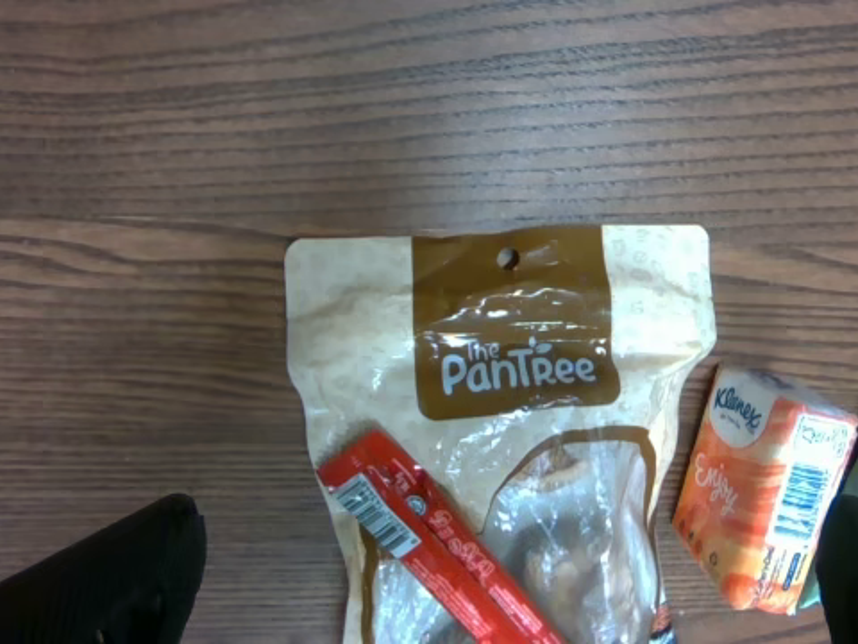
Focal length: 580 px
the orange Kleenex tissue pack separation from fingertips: 13 centimeters
